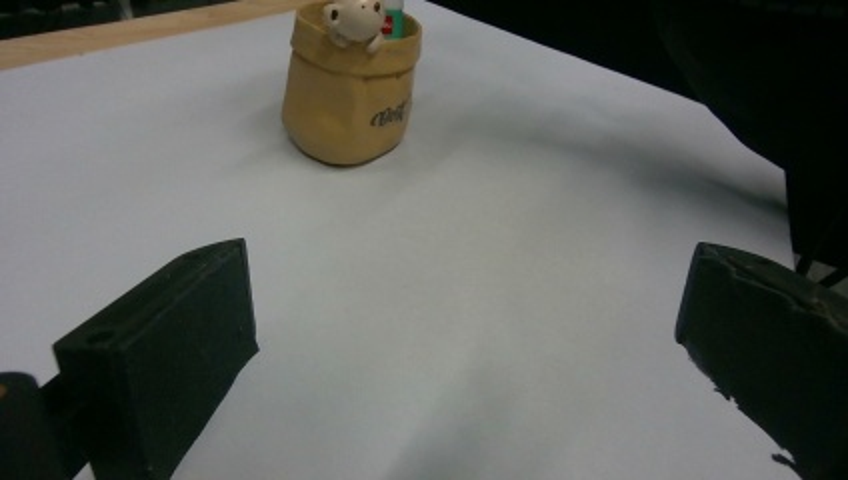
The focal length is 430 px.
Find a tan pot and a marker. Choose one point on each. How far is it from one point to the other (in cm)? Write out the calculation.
Tan pot: pixel (349, 87), depth ≈ 23.9 cm
Marker: pixel (397, 25), depth ≈ 26.3 cm
Gap across the image ≈ 5.3 cm
Depth gap = 26.3 - 23.9 = 2.4 cm
Total distance = √(gap across the image² + depth gap²) = √(5.3² + 2.4²) = 5.8 cm
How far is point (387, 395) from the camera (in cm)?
17.0
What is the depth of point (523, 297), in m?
0.221
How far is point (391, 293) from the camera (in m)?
0.208
